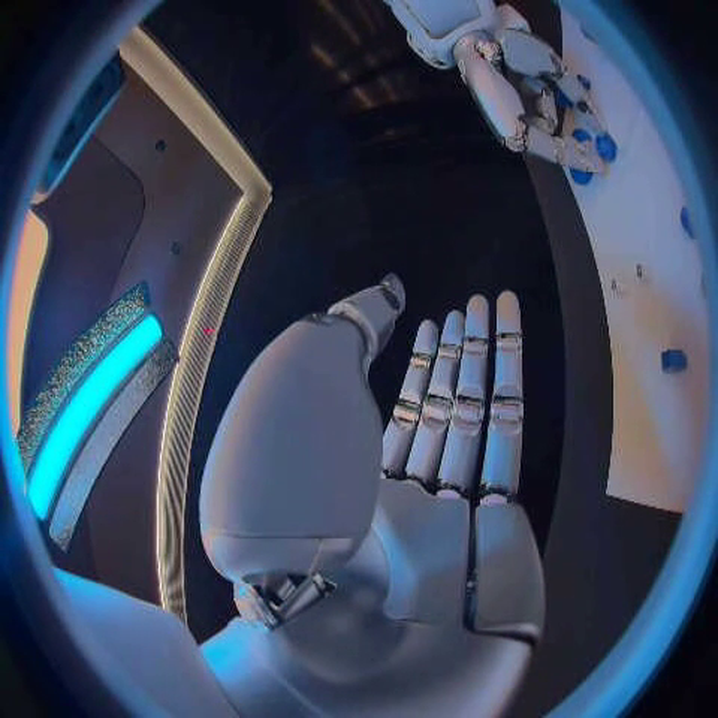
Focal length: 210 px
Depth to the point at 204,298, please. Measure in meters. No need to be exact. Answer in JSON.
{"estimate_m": 1.4}
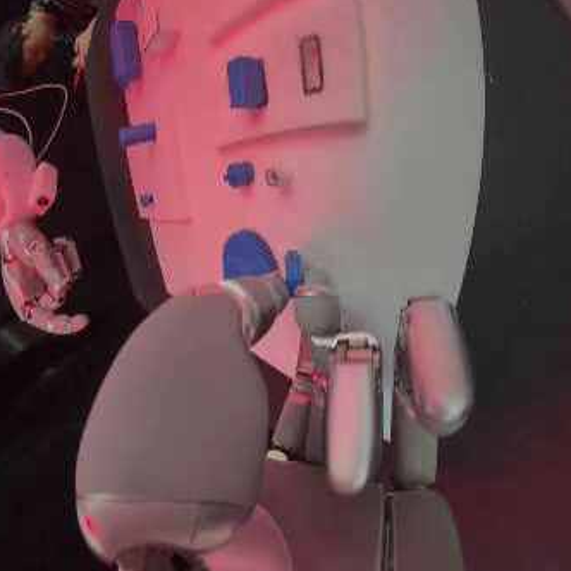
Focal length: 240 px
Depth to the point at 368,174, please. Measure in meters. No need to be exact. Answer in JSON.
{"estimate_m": 0.1}
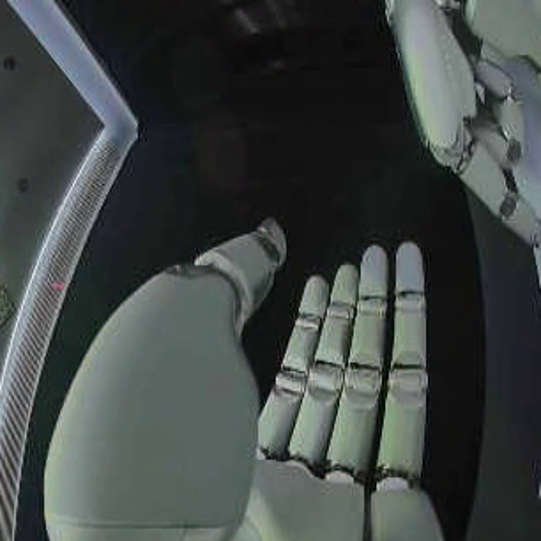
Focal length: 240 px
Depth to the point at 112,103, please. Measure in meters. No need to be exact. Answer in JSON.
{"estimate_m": 1.5}
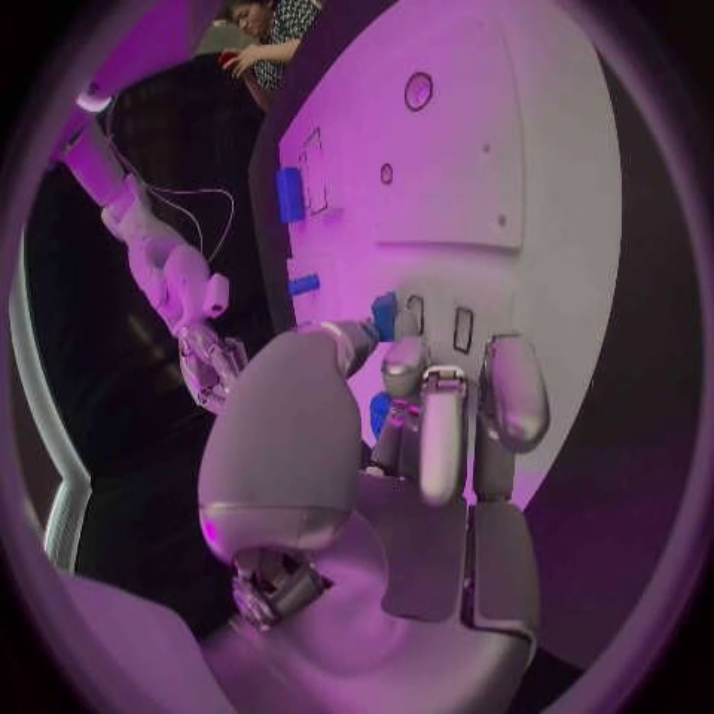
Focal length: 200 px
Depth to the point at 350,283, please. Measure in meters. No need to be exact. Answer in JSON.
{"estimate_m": 0.2}
